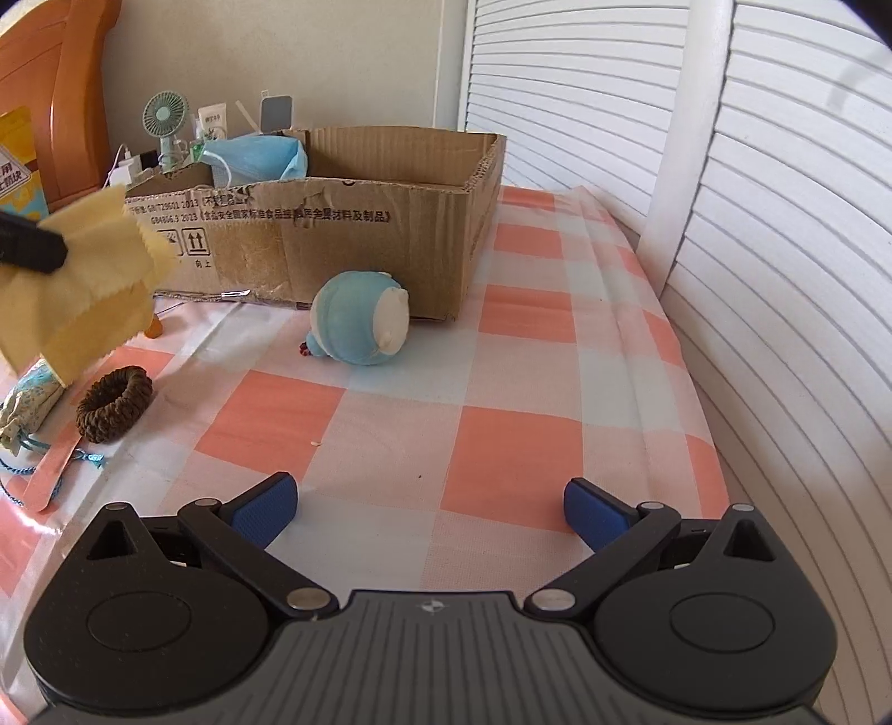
<question>the round blue-and-white toy at [360, 310] how wide
No need to be exact.</question>
<answer>A gripper closing on the round blue-and-white toy at [360, 310] needs an opening of about 2 in.</answer>
<question>Say the depth of the cardboard box at [401, 202]. No need to be exact.</question>
<answer>Seen from the camera, the cardboard box at [401, 202] lies at a depth of 7 in.</answer>
